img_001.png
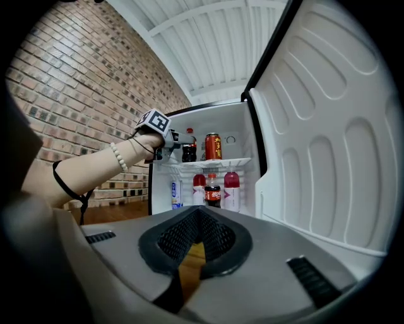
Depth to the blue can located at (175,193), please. about 395 mm
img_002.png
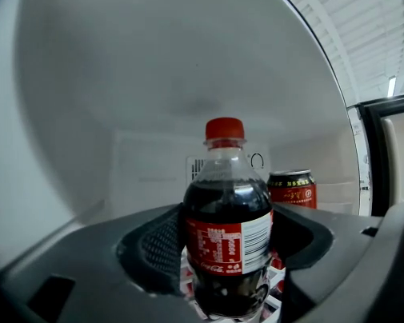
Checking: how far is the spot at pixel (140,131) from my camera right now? about 155 mm
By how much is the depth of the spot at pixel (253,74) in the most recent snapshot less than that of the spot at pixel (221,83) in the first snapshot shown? 1524 mm
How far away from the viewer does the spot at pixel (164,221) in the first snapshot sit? about 72 mm
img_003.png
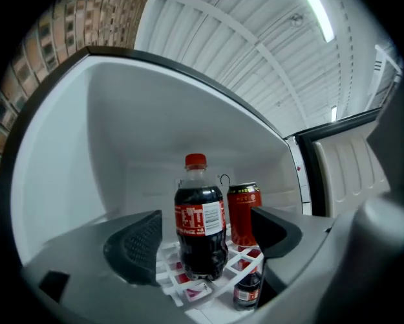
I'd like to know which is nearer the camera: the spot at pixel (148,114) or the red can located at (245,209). the spot at pixel (148,114)
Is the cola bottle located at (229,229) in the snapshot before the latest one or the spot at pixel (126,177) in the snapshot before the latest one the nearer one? the cola bottle located at (229,229) in the snapshot before the latest one
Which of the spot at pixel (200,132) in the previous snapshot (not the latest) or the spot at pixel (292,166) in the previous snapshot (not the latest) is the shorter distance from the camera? the spot at pixel (200,132) in the previous snapshot (not the latest)
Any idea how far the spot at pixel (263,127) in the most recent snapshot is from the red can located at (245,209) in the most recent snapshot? about 131 mm
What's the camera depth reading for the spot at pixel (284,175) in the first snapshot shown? about 152 mm
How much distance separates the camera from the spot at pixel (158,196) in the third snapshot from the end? about 351 mm
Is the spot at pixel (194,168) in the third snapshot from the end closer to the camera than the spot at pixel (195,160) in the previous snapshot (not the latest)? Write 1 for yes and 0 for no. 0
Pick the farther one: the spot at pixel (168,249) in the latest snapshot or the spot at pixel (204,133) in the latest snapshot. the spot at pixel (168,249) in the latest snapshot
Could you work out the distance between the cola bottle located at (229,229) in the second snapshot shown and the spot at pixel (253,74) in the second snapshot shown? about 94 mm
